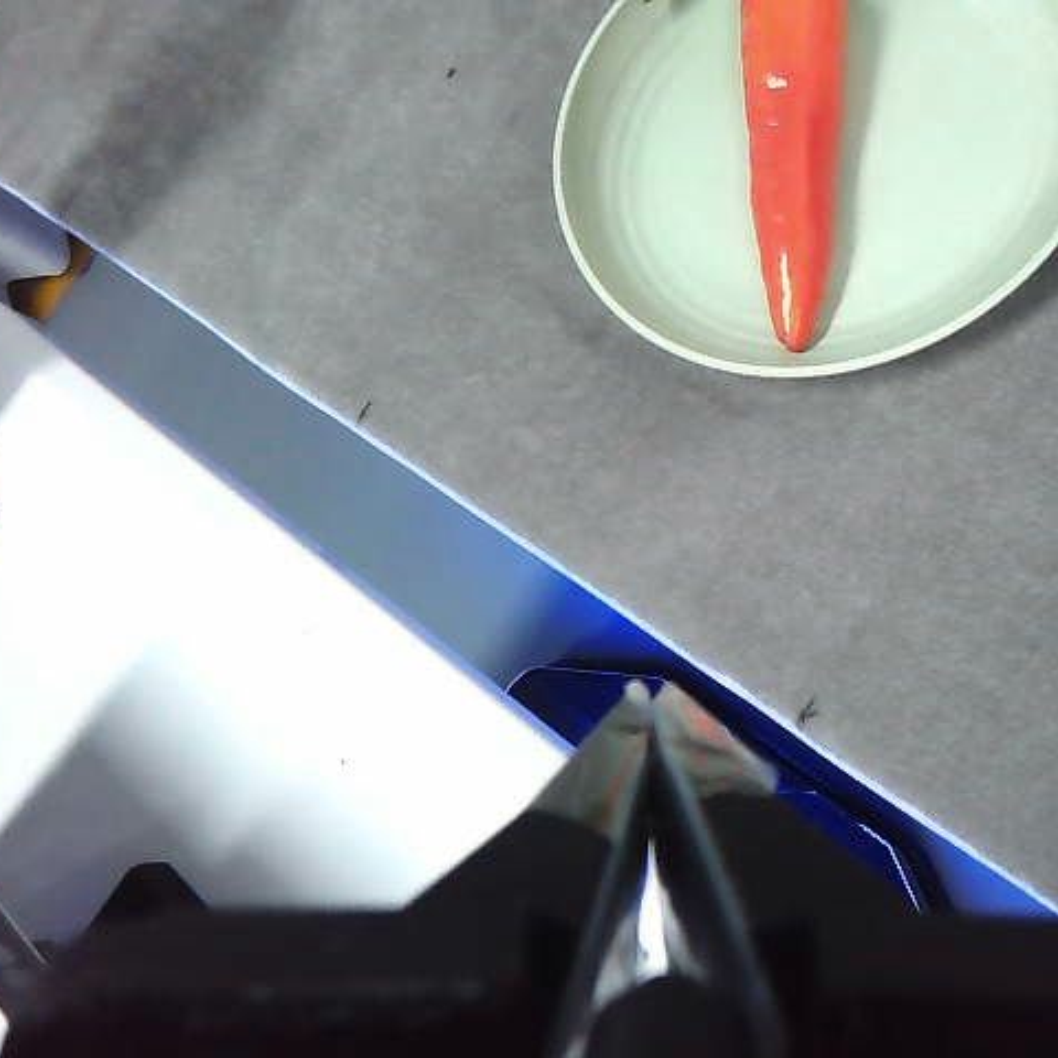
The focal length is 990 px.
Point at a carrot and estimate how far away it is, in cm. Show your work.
Position in the image: (792, 38)
Edges: (752, 176), (836, 176)
Apparent span = 836 - 752 = 84 px
True span ≈ 3.0 cm
Depth = focal length × true span / apparent span = 990 × 3.0 / 84 = 35.4 cm
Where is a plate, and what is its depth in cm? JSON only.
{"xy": [981, 100], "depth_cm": 35.8}
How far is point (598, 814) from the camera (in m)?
0.096
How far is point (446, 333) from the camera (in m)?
0.407
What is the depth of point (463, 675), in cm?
36.9
